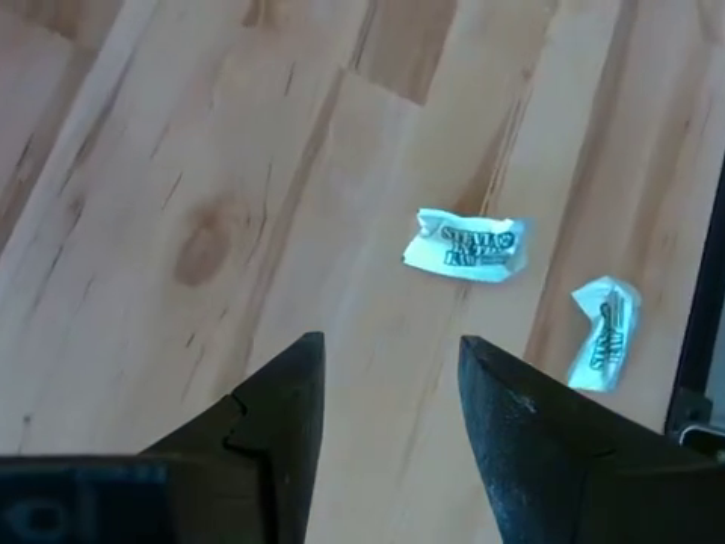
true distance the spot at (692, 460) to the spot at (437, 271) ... 17 cm.
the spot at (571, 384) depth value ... 24 cm.
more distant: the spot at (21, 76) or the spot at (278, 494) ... The spot at (21, 76).
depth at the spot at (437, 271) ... 22 cm.
